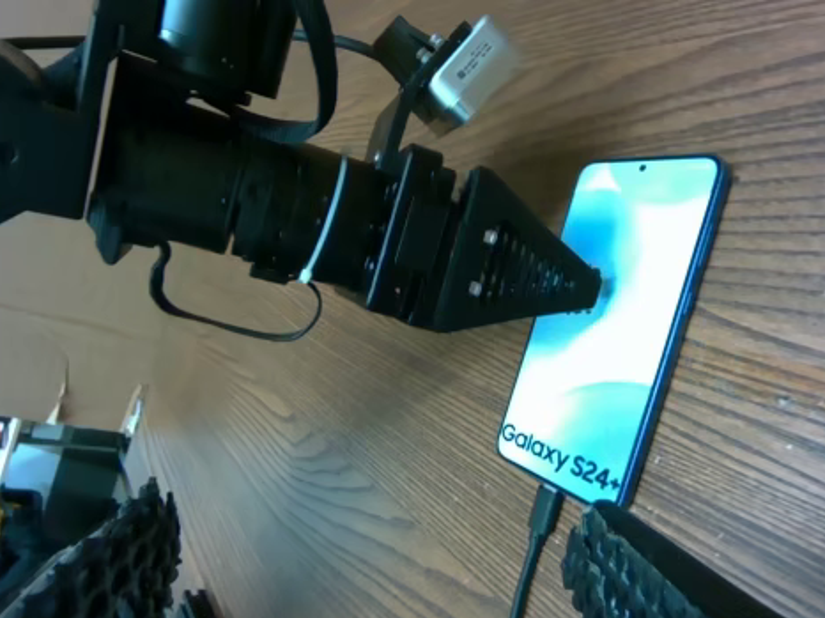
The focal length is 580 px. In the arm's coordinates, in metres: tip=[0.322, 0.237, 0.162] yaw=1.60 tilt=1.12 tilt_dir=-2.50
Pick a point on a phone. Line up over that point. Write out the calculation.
Phone: pixel (645, 213)
Where the gripper would land: (773, 544)
Offset right in the image ≈ -0.018 m
Offset up in the image ≈ 0.141 m
Image right, in the arm's axes = (cos(yaw), sin(yaw)) = (cos(1.60), sin(1.60)) = (-0.029, 1.000)
Image up, in the arm's axes = (-sin(yaw), cos(yaw)) = (-1.000, -0.029)
Move = offset right * image right + offset up * image up = -0.018 * (-0.029, 1.000) + 0.141 * (-1.000, -0.029) = (-0.140, -0.022) m
New position = tip + move = (0.322, 0.237) + (-0.140, -0.022) = (0.182, 0.215) m
Length of the move = sqrt((-0.140)^2 + (-0.022)^2) = 0.142 m
Lined up to begin with (within 0.02 m)? 0.142 >= 0.02, so no
